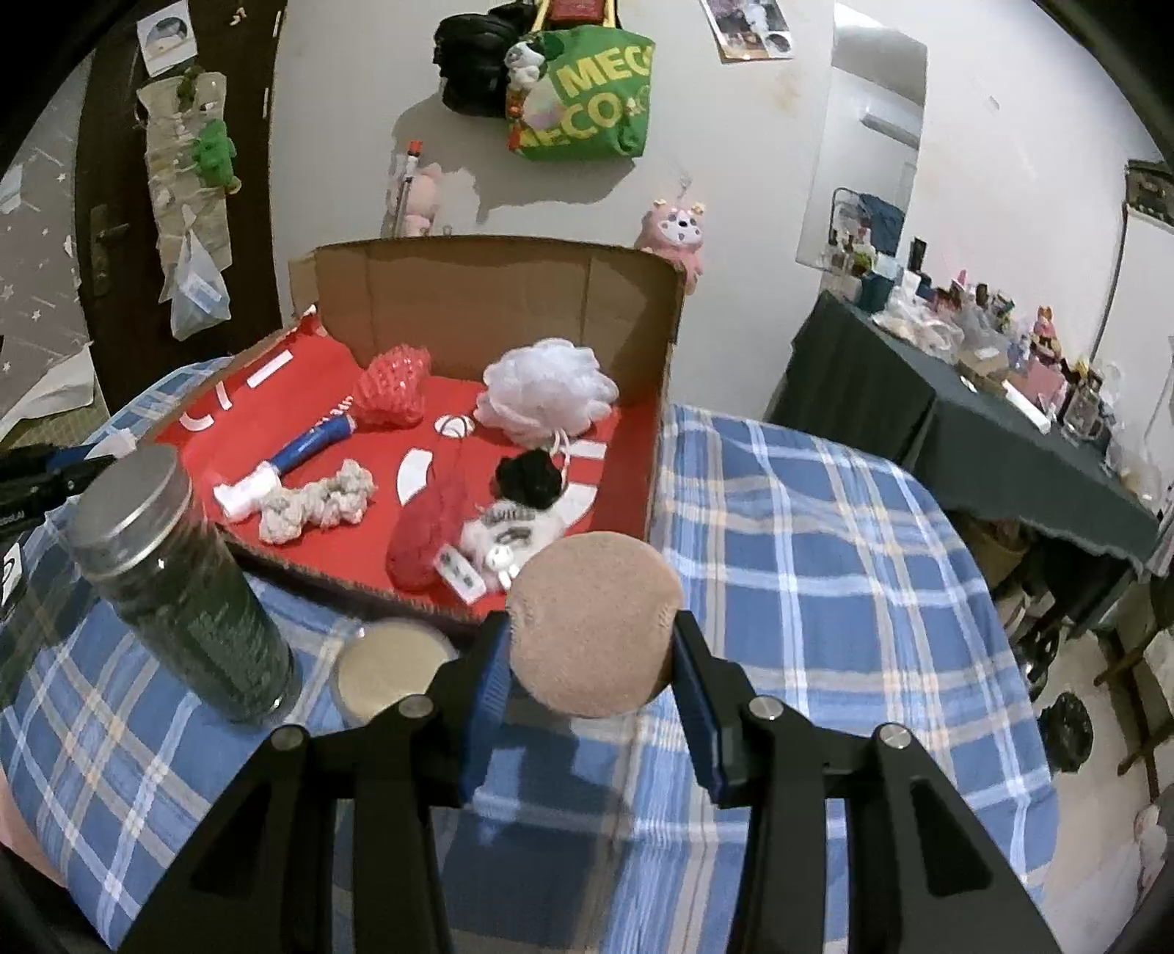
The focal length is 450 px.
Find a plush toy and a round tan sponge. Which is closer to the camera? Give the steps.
Plush toy: pixel (670, 233), depth ≈ 93.8 cm
Round tan sponge: pixel (593, 607), depth ≈ 11.4 cm
Comparison: 11.4 < 93.8
Answer: round tan sponge
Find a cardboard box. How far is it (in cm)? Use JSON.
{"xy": [470, 299], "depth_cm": 34.8}
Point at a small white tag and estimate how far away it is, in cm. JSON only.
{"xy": [450, 564], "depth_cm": 19.8}
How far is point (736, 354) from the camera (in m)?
1.20
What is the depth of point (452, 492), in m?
0.24
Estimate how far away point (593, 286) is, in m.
0.32
